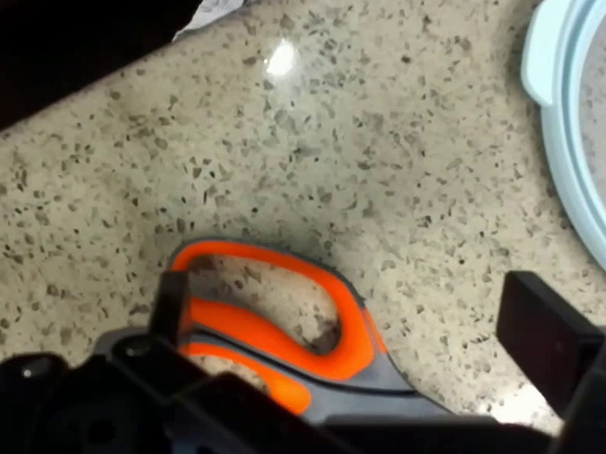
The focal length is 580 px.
Give the pixel coordinates of any orange handles. It may not be in the frame, in which case answer "missing".
(x=342, y=358)
